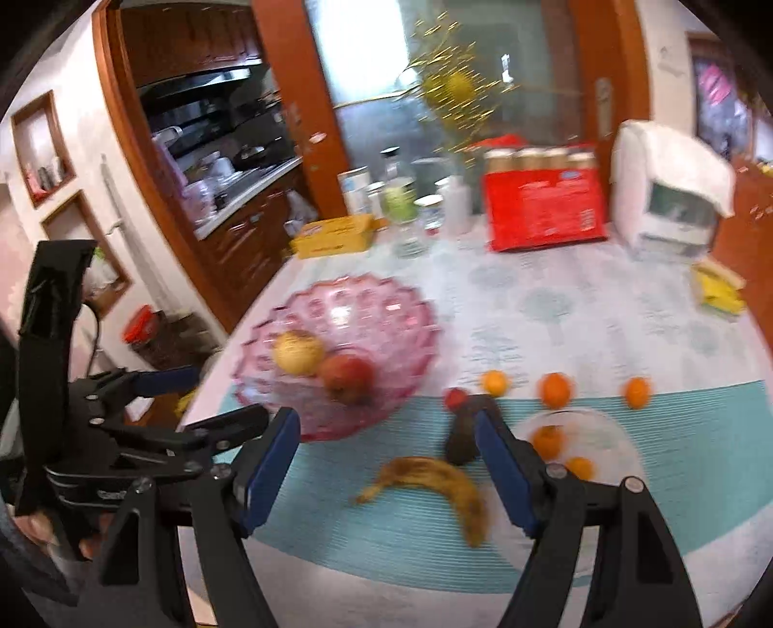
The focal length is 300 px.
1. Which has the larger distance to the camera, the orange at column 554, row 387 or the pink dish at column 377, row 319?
pink dish
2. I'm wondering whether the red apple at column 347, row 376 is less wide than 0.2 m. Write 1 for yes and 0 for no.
1
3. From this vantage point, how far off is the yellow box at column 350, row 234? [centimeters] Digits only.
62.5
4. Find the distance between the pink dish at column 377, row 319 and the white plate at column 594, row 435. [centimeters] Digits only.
34.4
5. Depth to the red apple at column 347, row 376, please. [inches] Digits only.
13.3
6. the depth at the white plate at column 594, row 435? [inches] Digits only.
10.8
